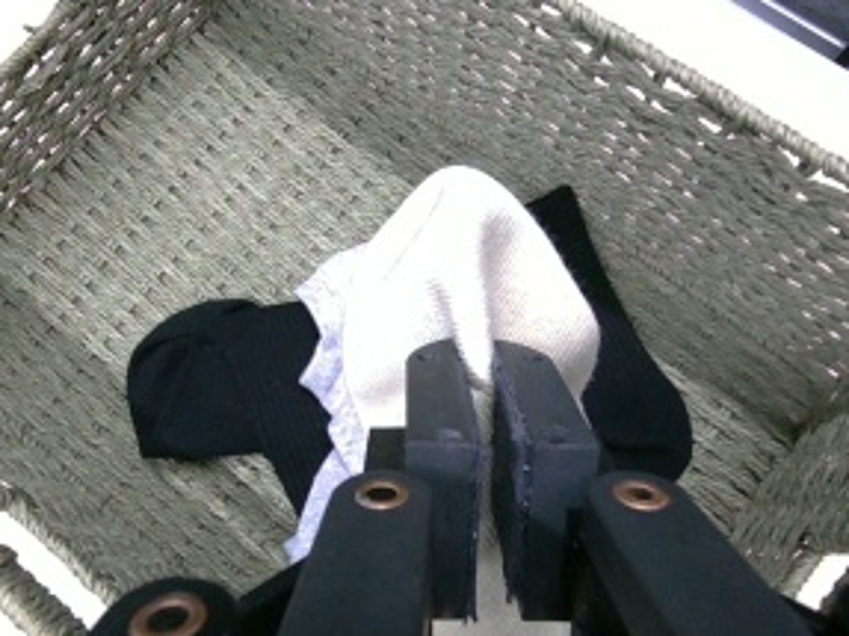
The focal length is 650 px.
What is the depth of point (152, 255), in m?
0.324
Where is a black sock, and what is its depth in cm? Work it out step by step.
Pixel: (223, 386)
Edge pixels: (210, 460), (268, 305)
Apparent size = √((268 − 210)² + (460 − 305)²) = 165 px
True size ≈ 7.5 cm
Distance from the camera = focal length × true size / apparent size = 650 × 7.5 / 165 = 29.5 cm
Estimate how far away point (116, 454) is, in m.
0.303
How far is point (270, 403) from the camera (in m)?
0.289
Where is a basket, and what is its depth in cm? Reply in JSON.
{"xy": [752, 267], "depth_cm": 25.9}
